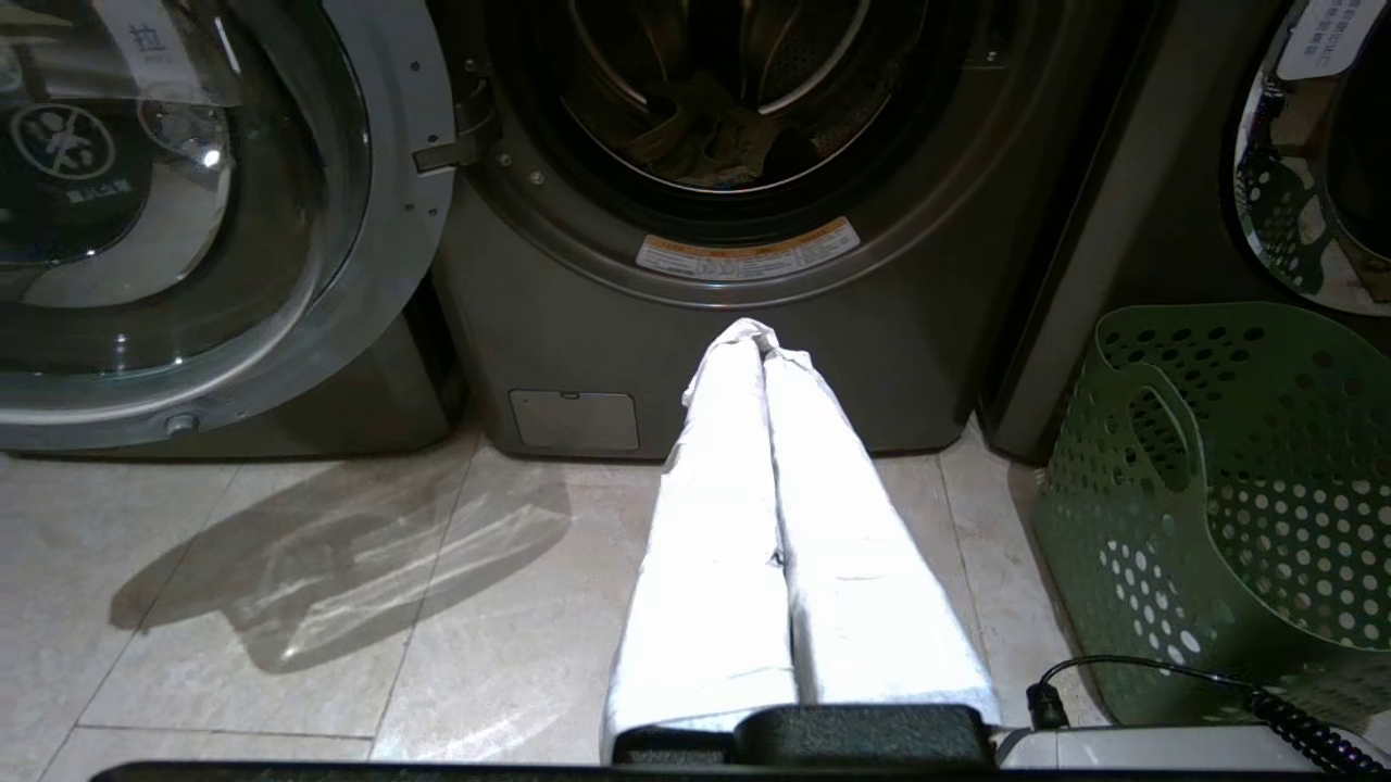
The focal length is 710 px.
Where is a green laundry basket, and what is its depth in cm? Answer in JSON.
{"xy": [1253, 555], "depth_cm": 81.8}
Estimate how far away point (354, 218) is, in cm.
60.6
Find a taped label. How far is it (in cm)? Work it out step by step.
Location: (717, 264)
Edges: (637, 263), (859, 242)
Size in the image = sqrt((859 - 637)^2 + (263 - 242)^2) = 223 px
Real size ≈ 24.5 cm
Depth = focal length * real size / size in the image = 710 * 24.5 / 223 = 78.0 cm
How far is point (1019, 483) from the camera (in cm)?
97.7
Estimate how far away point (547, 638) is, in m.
0.834
